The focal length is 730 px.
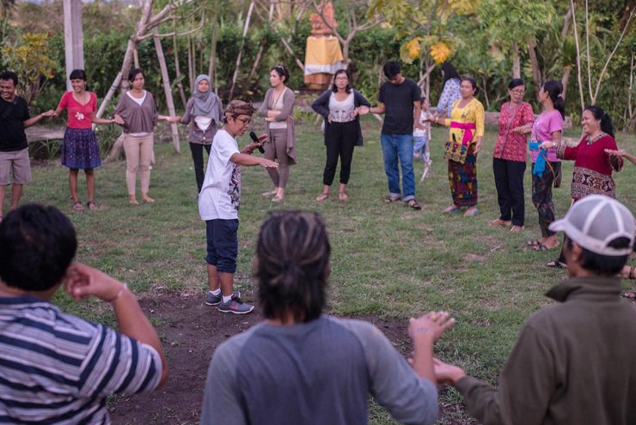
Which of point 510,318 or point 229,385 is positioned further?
point 510,318

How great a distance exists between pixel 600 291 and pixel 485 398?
1.62 feet

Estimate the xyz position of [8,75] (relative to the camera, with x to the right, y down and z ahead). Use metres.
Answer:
(-3.52, -1.55, 8.28)

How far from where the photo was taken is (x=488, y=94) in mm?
17761

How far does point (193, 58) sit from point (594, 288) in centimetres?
1433

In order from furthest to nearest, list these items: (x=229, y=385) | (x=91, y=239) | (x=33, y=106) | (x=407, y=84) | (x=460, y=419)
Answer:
1. (x=33, y=106)
2. (x=407, y=84)
3. (x=91, y=239)
4. (x=460, y=419)
5. (x=229, y=385)

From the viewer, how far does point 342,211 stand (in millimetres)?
9446

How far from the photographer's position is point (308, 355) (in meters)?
1.96

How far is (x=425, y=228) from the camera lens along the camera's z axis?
867 centimetres

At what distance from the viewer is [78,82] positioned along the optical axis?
9178mm

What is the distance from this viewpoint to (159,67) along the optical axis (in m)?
17.3

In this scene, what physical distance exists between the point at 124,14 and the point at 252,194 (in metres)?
16.4

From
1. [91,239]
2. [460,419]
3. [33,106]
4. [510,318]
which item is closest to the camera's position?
[460,419]

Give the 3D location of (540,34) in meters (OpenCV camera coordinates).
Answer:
(4.98, -3.99, 16.35)

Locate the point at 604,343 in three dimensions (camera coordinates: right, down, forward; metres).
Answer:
(0.87, 0.40, 2.22)

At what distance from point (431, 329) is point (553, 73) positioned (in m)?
15.2

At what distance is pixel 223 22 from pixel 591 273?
17482mm

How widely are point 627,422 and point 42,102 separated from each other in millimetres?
14712

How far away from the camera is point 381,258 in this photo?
743 cm

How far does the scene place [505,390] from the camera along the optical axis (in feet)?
7.38

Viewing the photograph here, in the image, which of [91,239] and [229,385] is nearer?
[229,385]

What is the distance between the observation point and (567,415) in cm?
222
